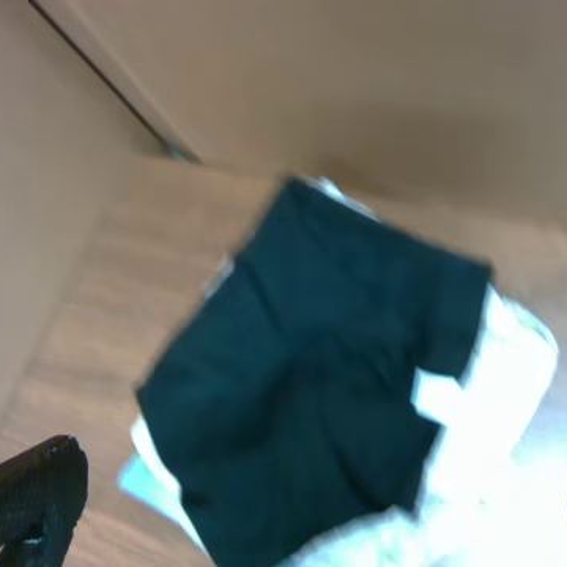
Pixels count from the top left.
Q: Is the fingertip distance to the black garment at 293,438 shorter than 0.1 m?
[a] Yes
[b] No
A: [b]
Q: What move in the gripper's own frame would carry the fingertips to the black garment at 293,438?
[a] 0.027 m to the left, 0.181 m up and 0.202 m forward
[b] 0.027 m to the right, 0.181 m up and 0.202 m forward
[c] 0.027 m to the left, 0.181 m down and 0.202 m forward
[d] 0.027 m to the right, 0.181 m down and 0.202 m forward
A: [c]
